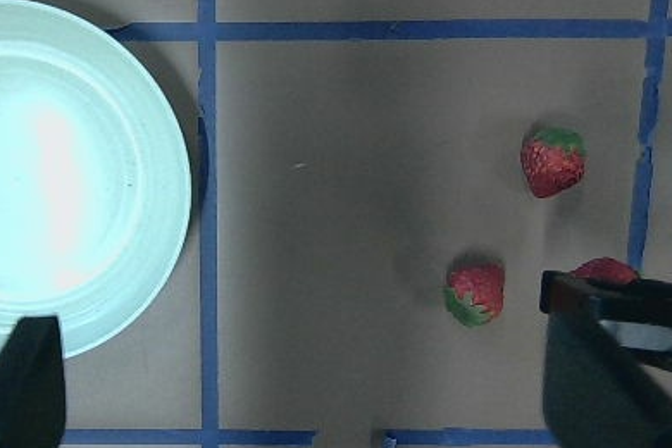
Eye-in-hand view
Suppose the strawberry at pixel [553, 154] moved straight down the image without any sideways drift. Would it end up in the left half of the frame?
No.
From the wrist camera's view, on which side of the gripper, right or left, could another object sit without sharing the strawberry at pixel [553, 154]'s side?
Left.
